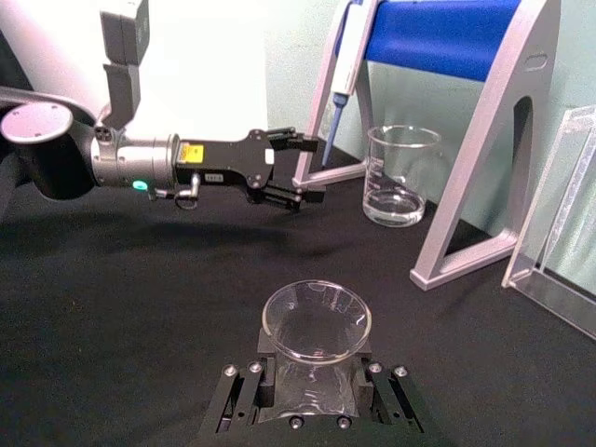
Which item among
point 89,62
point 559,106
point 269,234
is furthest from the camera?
point 89,62

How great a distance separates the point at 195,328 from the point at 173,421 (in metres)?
0.089

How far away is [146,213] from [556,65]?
0.528 meters

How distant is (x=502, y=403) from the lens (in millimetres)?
275

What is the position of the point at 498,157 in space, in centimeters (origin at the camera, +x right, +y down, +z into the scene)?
(25.0, -8.1, 44.8)

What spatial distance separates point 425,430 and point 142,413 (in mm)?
233

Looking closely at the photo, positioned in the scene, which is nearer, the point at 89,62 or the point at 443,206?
the point at 443,206

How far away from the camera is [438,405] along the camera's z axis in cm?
27.4

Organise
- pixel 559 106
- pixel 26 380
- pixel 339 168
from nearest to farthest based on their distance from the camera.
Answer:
pixel 26 380 < pixel 559 106 < pixel 339 168

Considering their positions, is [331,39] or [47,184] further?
[331,39]

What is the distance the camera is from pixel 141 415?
0.269m

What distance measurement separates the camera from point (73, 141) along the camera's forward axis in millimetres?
331

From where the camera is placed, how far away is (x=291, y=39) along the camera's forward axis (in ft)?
2.781

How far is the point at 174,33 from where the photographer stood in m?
0.895

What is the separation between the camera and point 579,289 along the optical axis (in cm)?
38.4

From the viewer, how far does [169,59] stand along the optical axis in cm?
92.0

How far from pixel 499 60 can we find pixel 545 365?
0.850ft

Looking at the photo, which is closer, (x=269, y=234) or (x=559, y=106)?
(x=559, y=106)

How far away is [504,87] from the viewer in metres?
0.306

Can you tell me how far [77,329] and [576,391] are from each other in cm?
42.9

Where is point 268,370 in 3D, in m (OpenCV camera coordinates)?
(-0.010, 0.056, 0.139)

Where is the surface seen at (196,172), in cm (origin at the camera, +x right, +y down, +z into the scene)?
(-9.6, -5.0, 35.7)

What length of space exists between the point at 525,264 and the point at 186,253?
0.382m
